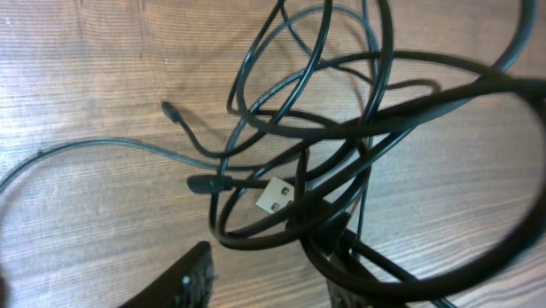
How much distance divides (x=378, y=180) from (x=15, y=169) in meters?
0.279

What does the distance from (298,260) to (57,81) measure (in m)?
0.221

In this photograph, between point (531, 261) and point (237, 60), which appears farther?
point (531, 261)

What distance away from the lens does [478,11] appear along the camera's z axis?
1.041ft

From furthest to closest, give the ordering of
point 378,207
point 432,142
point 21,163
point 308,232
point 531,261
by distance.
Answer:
point 531,261 → point 432,142 → point 378,207 → point 21,163 → point 308,232

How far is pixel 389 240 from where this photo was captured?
0.945ft

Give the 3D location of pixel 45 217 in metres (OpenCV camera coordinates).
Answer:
(-0.144, 0.040, 0.180)

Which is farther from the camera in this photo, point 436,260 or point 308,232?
point 436,260

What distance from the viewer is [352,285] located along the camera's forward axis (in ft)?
0.217

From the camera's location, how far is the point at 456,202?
322mm

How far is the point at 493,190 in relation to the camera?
346 millimetres

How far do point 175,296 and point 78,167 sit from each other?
16.4cm

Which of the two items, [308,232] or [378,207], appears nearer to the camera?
[308,232]

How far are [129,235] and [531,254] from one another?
0.494m

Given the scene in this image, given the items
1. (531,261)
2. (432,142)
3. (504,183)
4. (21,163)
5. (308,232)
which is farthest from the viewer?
(531,261)

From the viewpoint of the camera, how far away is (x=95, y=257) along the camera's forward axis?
19.2 centimetres

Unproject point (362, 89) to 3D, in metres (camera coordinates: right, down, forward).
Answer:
(0.082, -0.060, 0.265)

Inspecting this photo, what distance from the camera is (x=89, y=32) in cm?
18.4

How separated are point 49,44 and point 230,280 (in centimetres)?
20.4

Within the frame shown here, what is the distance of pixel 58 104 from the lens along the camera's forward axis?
0.179 m

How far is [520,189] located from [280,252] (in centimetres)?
34.0

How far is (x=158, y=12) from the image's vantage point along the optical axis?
7.79 inches

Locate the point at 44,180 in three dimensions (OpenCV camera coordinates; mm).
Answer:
(-143, 17, 179)
